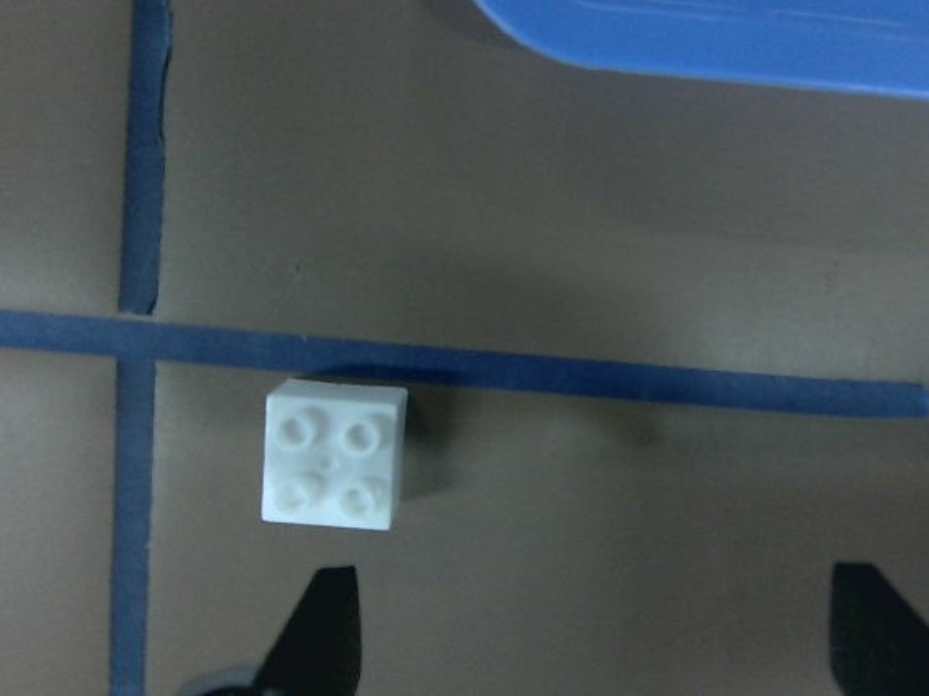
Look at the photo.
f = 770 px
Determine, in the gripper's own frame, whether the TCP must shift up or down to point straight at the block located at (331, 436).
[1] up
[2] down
1
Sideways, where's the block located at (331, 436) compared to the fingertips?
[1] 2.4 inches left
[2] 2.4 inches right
1
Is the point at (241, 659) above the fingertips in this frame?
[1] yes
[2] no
2
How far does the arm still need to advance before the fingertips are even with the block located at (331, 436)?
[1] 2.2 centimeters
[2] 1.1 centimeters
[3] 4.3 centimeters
1
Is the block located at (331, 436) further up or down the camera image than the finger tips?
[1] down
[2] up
2
